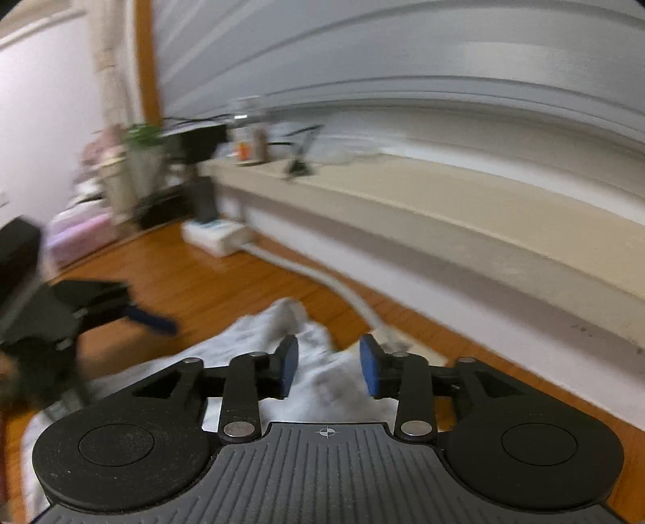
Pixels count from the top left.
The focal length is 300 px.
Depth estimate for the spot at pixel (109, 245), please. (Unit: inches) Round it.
18 inches
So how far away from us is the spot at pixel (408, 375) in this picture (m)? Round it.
0.08 meters
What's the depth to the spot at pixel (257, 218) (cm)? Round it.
43 centimeters
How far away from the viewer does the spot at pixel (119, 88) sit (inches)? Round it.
40 inches
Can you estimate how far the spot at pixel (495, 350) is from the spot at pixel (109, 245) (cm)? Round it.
63 centimeters
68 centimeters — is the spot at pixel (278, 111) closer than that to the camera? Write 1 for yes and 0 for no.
1
